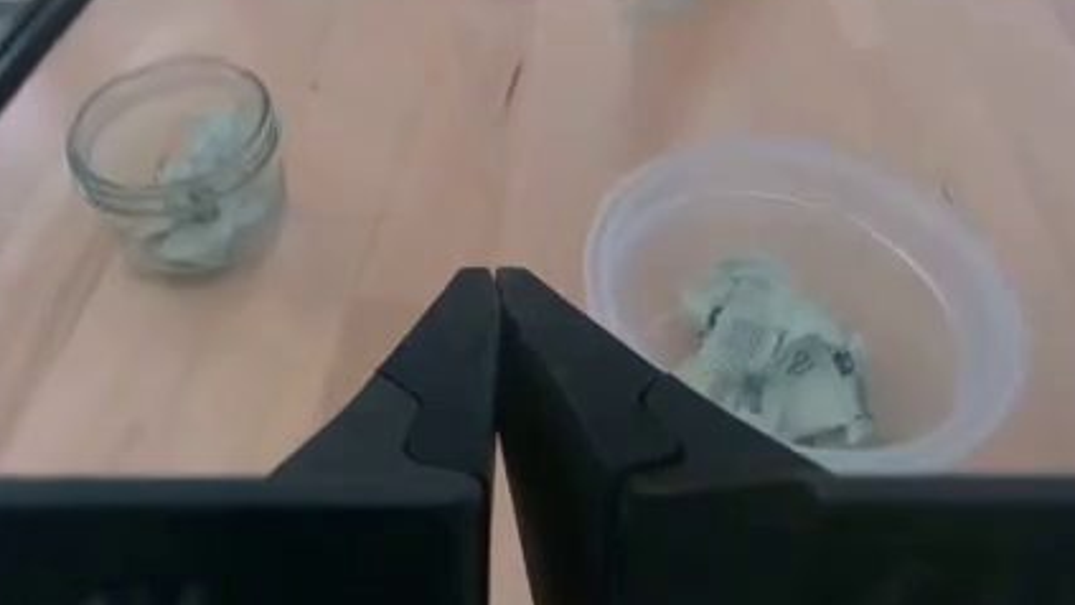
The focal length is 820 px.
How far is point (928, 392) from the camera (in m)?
0.20
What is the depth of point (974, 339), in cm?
20.1
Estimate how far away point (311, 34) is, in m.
0.40
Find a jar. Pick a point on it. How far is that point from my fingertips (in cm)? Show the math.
Where the fingertips would meet: pixel (503, 322), depth ≈ 10.9 cm
Jar: pixel (174, 135), depth ≈ 29.8 cm
Ahead = object depth − fingertip depth = 29.8 − 10.9 = 18.9 cm
Right of the fingertips ≈ -10.1 cm
Down from the fingertips ≈ -3.5 cm
Distance = √(ahead² + right² + down²) = √(18.9² + (-10.1)² + (-3.5)²) = 21.7 cm
